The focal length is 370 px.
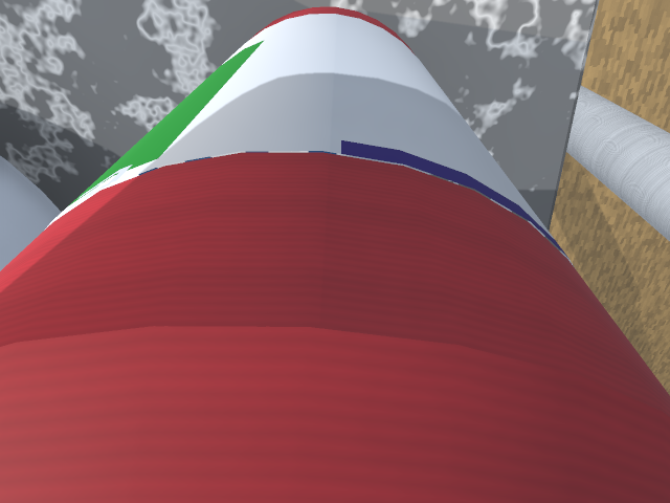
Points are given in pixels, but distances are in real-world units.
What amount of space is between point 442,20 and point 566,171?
111.0 centimetres

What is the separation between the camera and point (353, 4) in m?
0.094

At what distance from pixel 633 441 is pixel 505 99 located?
113 millimetres

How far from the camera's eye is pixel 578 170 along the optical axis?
101.0cm

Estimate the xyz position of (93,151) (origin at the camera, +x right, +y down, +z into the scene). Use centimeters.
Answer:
(-7.8, -3.2, 11.9)

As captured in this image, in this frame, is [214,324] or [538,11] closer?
[214,324]

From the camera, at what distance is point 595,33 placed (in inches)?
31.79

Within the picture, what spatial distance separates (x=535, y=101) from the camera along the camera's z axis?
0.355 ft

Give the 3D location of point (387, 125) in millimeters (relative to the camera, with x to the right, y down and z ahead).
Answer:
(4, -10, 31)

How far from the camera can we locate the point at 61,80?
106 millimetres

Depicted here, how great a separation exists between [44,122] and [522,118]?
14.6cm

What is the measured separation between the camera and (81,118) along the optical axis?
0.370 ft

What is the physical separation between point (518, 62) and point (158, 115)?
0.344 ft

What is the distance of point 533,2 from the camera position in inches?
3.67

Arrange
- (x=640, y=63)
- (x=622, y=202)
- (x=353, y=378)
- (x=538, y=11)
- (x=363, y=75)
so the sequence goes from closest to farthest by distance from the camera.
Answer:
(x=353, y=378), (x=363, y=75), (x=538, y=11), (x=640, y=63), (x=622, y=202)

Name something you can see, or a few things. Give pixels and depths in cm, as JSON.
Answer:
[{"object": "bottle", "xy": [316, 308], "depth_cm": 1.4}]

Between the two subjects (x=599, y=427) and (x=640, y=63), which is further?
(x=640, y=63)

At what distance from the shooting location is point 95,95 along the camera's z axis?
0.109 m
